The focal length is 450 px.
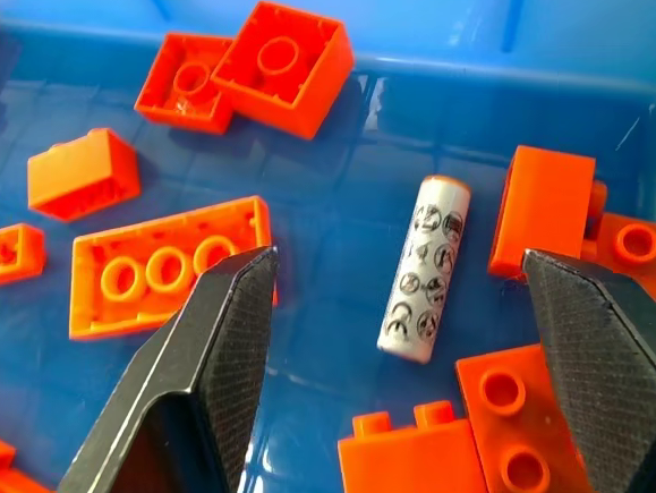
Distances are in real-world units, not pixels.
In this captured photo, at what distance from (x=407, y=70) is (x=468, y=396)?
107mm

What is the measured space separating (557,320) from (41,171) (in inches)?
6.60

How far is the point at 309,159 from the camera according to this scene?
0.153 meters

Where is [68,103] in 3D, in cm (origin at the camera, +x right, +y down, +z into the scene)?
(-10.9, -6.0, 18.6)

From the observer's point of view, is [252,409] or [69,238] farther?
[69,238]

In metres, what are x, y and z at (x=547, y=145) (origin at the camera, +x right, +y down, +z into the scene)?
(0.068, -0.031, 0.135)

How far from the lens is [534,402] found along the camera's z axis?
0.334 ft

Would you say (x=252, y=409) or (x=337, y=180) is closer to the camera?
(x=252, y=409)

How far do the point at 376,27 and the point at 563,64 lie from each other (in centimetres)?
6.0

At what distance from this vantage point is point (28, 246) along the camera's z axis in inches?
6.24

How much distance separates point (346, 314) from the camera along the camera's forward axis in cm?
13.6

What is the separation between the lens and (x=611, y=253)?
0.377 feet

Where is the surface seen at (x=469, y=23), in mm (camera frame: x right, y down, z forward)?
(43, -67, 131)

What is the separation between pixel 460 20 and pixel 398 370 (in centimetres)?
10.6

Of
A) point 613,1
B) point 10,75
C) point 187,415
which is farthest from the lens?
point 10,75

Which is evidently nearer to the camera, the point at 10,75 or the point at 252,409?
the point at 252,409

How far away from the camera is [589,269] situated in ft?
0.272

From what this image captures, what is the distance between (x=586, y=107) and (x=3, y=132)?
0.226m

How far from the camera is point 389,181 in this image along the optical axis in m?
0.145

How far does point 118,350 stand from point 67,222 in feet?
0.183

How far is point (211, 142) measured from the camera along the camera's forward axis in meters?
0.164

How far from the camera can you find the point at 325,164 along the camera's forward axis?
15.1cm

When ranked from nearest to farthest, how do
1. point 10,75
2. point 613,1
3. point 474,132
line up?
point 613,1 < point 474,132 < point 10,75
